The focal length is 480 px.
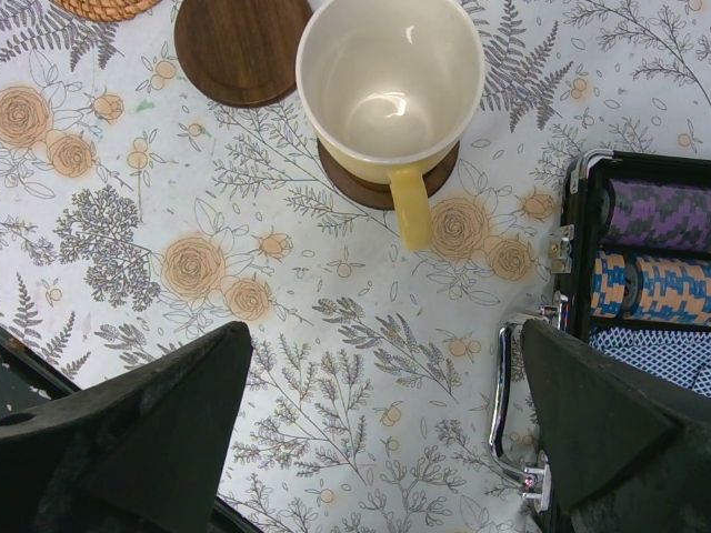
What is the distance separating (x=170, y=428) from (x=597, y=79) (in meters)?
0.324

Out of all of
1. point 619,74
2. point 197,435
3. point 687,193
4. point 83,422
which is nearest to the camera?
point 83,422

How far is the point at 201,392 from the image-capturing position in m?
0.113

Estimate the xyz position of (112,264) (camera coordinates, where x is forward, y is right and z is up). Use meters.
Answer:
(0.321, -0.157, 0.001)

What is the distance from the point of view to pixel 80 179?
32.2cm

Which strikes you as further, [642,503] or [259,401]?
[259,401]

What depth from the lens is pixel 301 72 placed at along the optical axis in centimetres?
20.6

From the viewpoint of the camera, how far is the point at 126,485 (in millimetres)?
82

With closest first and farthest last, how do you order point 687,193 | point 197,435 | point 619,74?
point 197,435 → point 687,193 → point 619,74

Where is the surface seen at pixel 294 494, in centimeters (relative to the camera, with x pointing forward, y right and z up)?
(31.6, -4.0, -15.0)

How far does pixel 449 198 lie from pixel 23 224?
277 millimetres

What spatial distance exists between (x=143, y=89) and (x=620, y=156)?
299mm

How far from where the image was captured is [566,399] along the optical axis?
0.109 m

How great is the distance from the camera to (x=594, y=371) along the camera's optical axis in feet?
0.311

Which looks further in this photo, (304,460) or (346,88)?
(304,460)

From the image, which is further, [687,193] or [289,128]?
[289,128]

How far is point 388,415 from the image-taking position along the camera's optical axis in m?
0.313

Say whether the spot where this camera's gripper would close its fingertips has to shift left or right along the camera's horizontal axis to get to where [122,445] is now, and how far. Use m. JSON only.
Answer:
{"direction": "left", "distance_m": 0.048}

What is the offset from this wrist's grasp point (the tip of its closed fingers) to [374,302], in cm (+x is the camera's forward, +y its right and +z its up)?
(16.4, 0.4, -0.3)

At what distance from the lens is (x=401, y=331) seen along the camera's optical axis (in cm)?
31.2

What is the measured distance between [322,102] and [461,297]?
0.150 metres

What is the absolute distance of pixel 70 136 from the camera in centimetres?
32.2

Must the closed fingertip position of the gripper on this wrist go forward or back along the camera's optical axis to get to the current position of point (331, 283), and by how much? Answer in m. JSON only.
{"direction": "forward", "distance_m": 0.165}

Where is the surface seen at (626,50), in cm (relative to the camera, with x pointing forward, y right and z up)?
(30.4, 17.8, 14.2)

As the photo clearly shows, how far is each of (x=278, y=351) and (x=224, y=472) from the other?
0.088 m

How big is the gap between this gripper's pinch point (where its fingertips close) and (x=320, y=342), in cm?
17.1

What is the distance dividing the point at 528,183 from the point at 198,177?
21.4 centimetres
